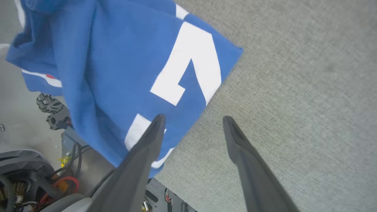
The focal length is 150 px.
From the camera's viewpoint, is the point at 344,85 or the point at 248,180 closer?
the point at 248,180

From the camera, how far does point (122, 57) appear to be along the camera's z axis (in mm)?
123

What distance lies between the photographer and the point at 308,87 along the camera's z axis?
0.357ft

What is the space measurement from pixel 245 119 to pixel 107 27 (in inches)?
5.53

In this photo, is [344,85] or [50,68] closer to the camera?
[344,85]

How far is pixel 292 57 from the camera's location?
108mm

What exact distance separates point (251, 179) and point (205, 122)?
0.246 ft

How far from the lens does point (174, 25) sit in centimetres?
10.8

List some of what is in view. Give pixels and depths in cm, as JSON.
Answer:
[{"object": "blue garment", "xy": [117, 67], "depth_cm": 12.6}]

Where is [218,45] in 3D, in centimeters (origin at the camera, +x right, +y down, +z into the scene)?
(2.2, -4.4, 10.7)

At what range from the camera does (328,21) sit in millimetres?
98

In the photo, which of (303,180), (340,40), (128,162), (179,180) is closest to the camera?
(128,162)

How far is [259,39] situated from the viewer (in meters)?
0.111

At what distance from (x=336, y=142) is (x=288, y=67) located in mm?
72

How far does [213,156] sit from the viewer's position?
0.146 metres

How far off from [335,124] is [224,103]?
0.086 meters

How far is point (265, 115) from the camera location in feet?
0.399

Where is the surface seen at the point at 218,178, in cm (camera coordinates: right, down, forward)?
(3.1, 7.5, 15.1)
